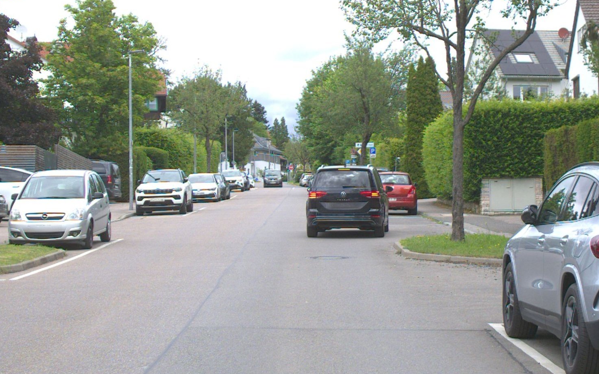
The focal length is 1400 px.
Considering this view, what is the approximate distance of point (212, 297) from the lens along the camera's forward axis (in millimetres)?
16709

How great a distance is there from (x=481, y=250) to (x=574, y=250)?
13.3m

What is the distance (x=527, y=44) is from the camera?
25.2 metres

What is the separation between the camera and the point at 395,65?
79.7m

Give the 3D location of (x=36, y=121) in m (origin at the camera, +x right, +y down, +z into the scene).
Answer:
(-11.99, -2.98, 63.51)

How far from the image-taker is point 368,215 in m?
30.7

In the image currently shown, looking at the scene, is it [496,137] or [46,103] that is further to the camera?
[46,103]

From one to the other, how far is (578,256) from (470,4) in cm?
1571

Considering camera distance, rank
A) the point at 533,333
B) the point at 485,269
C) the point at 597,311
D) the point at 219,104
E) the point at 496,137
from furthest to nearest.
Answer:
1. the point at 219,104
2. the point at 496,137
3. the point at 485,269
4. the point at 533,333
5. the point at 597,311

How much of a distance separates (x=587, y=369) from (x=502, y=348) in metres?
2.34

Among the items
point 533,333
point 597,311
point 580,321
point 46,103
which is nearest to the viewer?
point 597,311

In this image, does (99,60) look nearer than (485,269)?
No

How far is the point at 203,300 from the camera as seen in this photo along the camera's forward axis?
16.4 meters

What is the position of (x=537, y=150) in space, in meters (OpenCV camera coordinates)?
(7.91, -1.21, 46.46)

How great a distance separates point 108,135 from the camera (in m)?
68.9

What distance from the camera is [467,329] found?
45.5 feet

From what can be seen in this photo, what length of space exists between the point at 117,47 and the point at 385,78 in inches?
669

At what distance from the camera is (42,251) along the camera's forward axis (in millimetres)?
24669

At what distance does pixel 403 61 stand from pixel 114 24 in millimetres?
18894

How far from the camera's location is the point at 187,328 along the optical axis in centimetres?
1355

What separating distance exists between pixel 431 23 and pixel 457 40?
5.32 ft

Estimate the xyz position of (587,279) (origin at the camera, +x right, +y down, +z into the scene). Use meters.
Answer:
(2.04, 0.66, 9.93)

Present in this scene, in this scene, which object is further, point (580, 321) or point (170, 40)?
point (170, 40)
